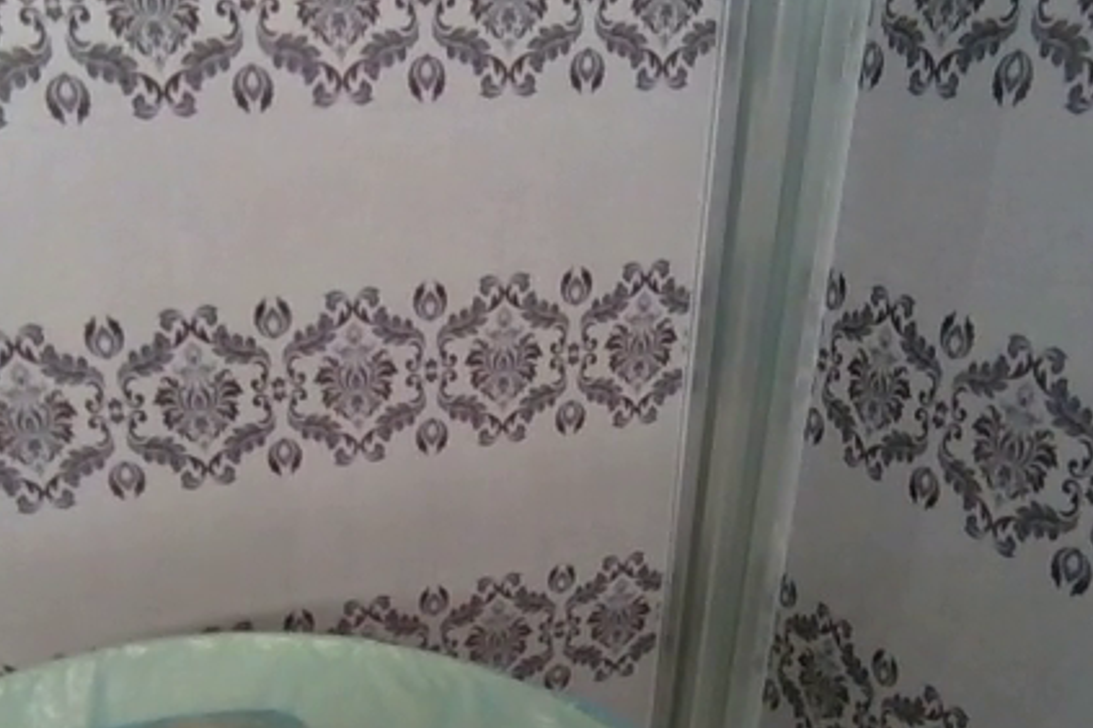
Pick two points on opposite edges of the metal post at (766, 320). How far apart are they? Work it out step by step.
Real size ~ 4.5 cm
Endpoints: (700, 314), (818, 326)
Size in pixels = sqrt((818 - 700)**2 + (326 - 314)**2) = 119 px
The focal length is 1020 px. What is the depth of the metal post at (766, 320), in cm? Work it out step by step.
Depth = focal length * real size / size in pixels = 1020 * 4.5 / 119 = 38.6 cm
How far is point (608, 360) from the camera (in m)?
0.417
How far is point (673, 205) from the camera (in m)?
0.395
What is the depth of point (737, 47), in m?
0.364
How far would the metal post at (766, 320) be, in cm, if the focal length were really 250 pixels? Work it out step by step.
Depth = focal length * real size / size in pixels = 250 * 4.5 / 119 = 9.5 cm
